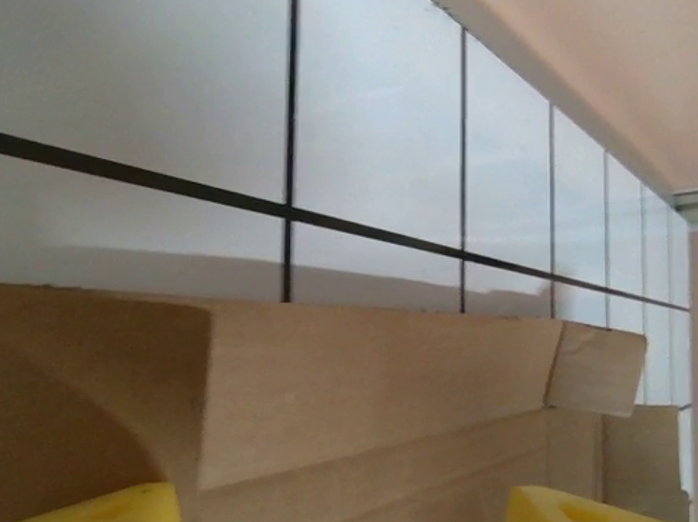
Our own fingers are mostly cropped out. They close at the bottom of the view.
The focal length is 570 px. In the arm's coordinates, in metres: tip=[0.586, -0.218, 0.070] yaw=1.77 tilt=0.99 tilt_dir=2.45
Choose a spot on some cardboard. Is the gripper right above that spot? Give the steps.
Cardboard: at (365, 390)
Where the gripper would land: (195, 479)
Offset right in the picture ≈ 0.062 m
Offset up in the picture ≈ 0.016 m
Picture right, in the arm's axes = (cos(yaw), sin(yaw)) = (cos(1.77), sin(1.77)) = (-0.198, 0.980)
Picture up, in the arm's axes = (-sin(yaw), cos(yaw)) = (-0.980, -0.198)
Move = offset right × picture right + offset up × picture up = 0.062 × (-0.198, 0.980) + 0.016 × (-0.980, -0.198) = (-0.028, 0.058) m
Goal = tip + move = (0.586, -0.218) + (-0.028, 0.058) = (0.558, -0.160) m
Distance to move = √((-0.028)² + 0.058²) = 0.064 m
Lined up (within 0.02 m)? 0.064 ≥ 0.02, so no
